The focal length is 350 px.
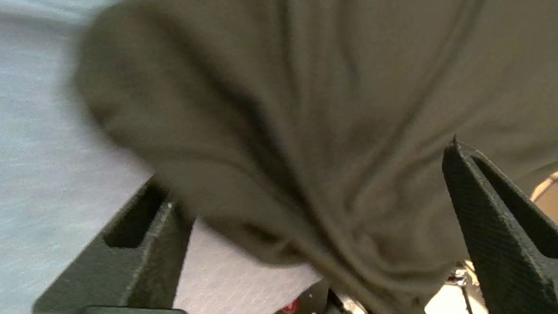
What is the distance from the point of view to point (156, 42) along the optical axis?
11.5 cm

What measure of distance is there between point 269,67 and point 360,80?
0.046m

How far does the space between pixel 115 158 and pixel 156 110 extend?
0.029 metres

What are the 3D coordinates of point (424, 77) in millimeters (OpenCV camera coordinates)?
(74, -40, 171)

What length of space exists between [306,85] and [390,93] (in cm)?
4.7

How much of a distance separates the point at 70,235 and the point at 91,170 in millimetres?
24

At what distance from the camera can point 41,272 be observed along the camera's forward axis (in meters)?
0.126

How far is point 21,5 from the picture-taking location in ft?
0.377

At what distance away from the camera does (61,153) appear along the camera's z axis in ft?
0.404

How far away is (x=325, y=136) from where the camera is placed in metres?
0.161

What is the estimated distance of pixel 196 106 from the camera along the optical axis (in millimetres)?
124

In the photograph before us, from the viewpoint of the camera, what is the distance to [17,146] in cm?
11.9

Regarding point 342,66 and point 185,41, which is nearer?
point 185,41

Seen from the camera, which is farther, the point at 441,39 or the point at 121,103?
the point at 441,39

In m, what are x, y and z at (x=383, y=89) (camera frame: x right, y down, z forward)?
(0.050, -0.032, 0.164)

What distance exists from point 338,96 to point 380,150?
4.0cm

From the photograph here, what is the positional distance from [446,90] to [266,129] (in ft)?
0.340

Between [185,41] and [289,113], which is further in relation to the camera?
[289,113]

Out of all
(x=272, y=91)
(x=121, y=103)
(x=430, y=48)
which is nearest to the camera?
(x=121, y=103)

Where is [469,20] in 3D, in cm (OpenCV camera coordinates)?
(9.8, -7.0, 17.2)

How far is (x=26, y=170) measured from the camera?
0.121m

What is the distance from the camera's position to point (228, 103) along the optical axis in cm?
13.1

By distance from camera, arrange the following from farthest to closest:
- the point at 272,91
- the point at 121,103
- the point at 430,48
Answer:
1. the point at 430,48
2. the point at 272,91
3. the point at 121,103
